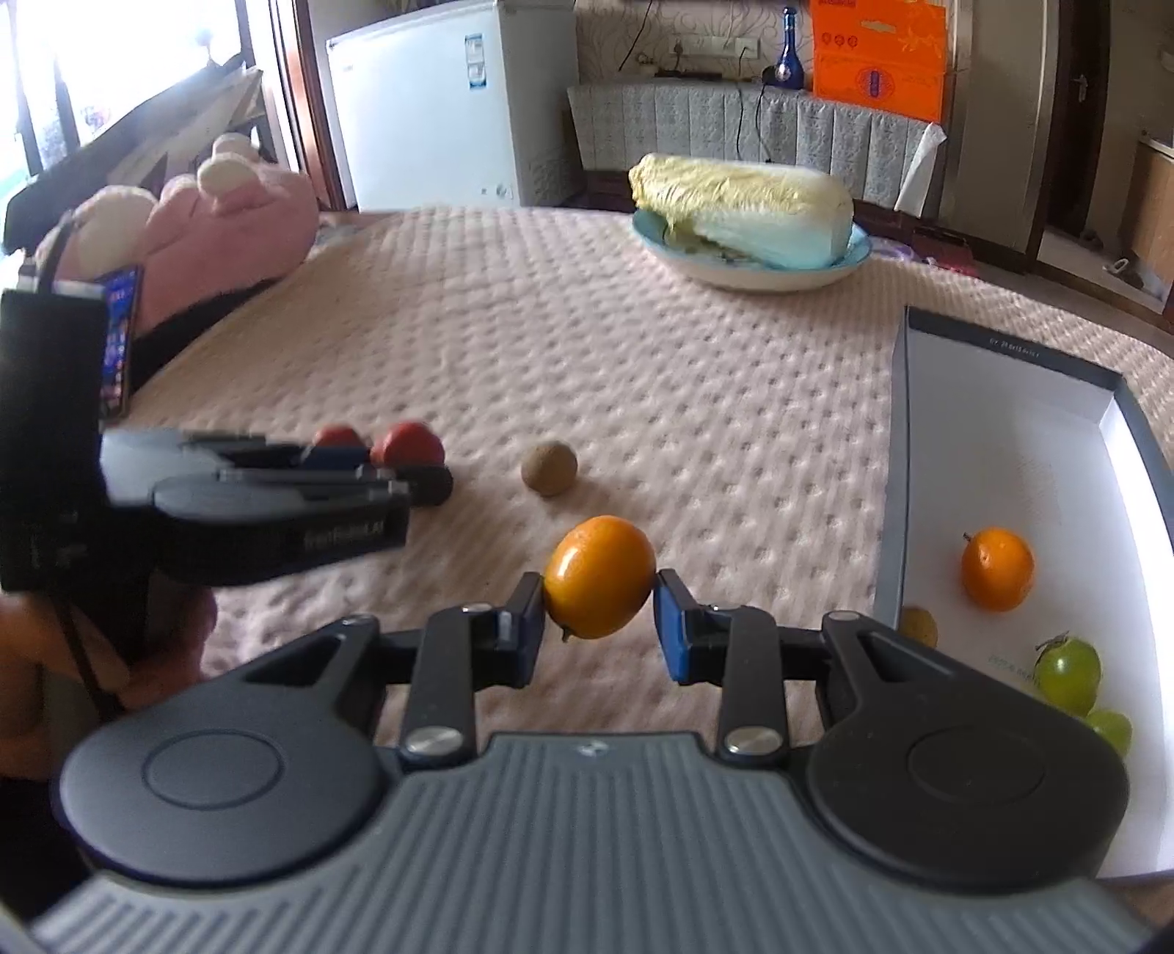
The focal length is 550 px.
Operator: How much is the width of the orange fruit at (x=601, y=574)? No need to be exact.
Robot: Somewhere near 3 cm.
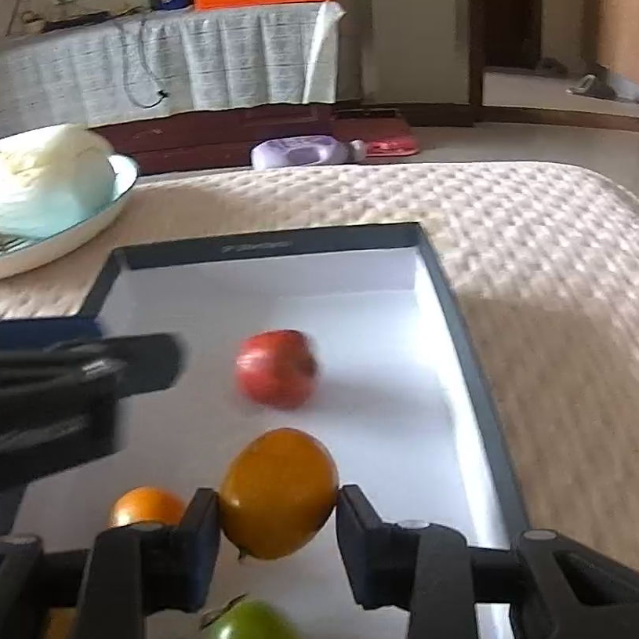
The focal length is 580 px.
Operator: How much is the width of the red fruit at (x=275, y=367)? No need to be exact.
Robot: Somewhere near 4 cm.
